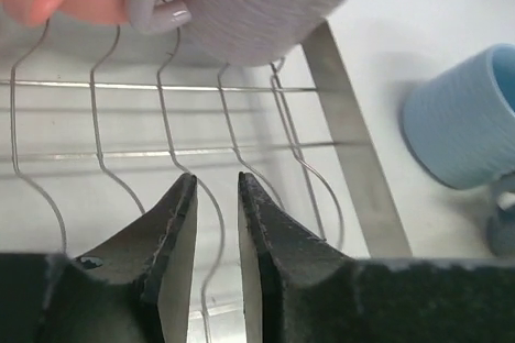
(1) In an image editor, if I drag the light blue mug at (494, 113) horizontally until it overlaps the gripper, which direction, left or right, do I drag? Return JSON.
Solution: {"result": "left"}
(2) From the middle of the image, which direction, right or left, should a sideways sweep go so that it reaches the border having never met the light blue mug? Return JSON.
Solution: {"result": "left"}
